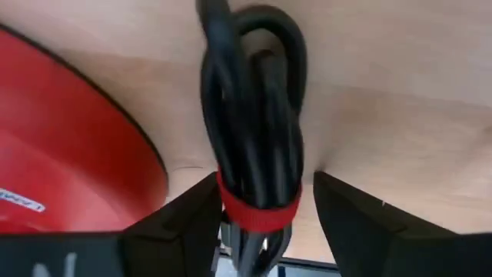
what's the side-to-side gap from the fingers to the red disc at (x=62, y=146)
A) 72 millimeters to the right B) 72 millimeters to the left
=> B
